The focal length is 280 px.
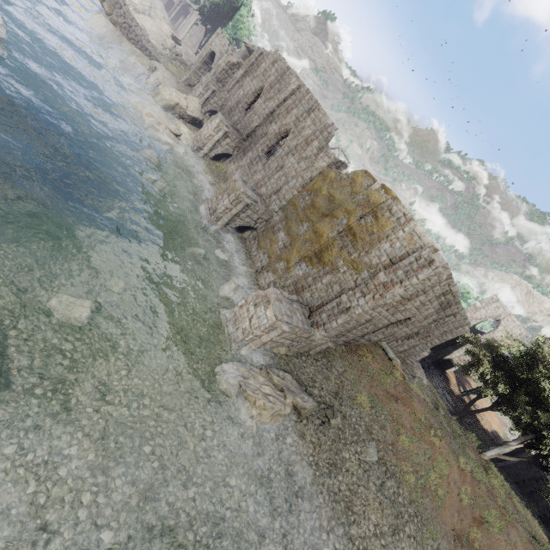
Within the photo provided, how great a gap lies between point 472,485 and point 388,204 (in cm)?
1676

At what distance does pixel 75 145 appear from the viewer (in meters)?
15.0

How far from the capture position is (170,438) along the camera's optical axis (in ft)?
29.3

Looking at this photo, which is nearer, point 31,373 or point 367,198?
point 31,373

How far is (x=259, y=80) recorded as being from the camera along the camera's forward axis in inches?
1083

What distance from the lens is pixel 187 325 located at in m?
12.5

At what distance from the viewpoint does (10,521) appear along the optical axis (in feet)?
18.6

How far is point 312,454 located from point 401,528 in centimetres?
549

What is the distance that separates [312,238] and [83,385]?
12.9 m

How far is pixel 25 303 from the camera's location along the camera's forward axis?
8516 millimetres

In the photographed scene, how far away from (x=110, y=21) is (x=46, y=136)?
23.0m

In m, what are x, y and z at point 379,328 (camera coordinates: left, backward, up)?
(-6.48, -17.06, -3.33)

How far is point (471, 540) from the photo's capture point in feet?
48.4

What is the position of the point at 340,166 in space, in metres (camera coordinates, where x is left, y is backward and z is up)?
(-4.34, -18.17, 7.18)

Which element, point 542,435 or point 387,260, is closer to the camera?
point 387,260

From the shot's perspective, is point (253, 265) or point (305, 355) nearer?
point (305, 355)

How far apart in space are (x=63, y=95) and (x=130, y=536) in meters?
22.3

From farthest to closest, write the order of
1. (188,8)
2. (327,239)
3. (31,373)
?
(188,8) → (327,239) → (31,373)

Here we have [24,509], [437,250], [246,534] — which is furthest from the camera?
[437,250]

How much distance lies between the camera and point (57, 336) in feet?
28.0

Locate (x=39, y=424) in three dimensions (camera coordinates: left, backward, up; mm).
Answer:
(5948, -6934, -3781)

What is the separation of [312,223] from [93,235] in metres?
11.7

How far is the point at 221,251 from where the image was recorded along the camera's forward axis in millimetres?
17531
